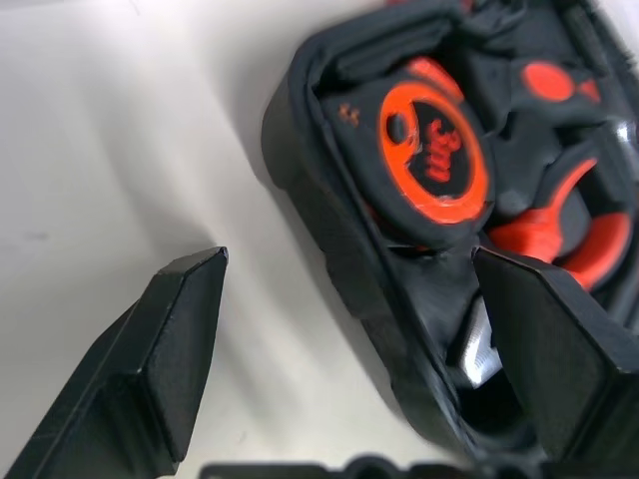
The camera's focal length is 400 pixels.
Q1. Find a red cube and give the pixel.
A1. red cube not visible

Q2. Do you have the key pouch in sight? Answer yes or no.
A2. no

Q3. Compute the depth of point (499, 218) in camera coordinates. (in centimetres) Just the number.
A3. 14.2

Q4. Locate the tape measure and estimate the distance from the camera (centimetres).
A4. (432, 160), 11.6 centimetres

